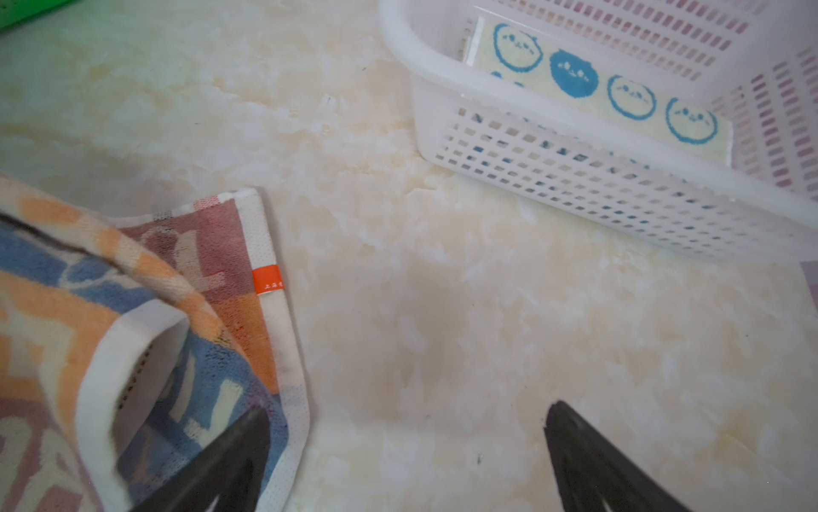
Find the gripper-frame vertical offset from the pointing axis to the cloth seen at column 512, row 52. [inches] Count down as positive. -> -5
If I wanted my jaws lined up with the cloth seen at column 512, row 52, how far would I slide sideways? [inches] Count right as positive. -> 4
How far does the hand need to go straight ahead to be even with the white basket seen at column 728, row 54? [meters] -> 0.27
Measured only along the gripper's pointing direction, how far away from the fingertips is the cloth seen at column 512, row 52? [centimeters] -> 24
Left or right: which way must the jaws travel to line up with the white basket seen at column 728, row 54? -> right
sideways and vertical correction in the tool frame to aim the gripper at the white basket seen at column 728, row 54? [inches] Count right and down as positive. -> (13, -5)
